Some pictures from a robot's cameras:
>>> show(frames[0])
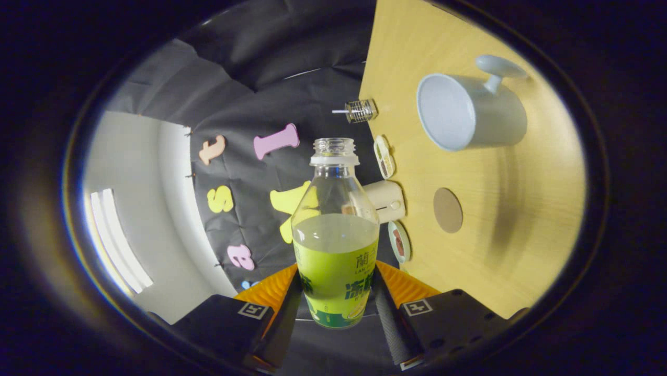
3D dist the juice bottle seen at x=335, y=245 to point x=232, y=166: 1021 millimetres
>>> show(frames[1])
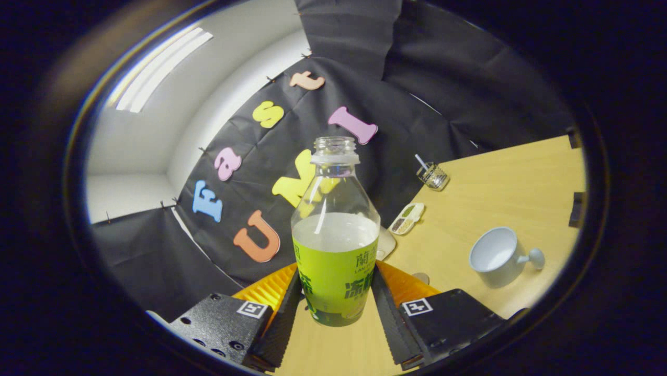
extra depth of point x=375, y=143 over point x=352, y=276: 755 millimetres
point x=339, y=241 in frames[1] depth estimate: 88 millimetres
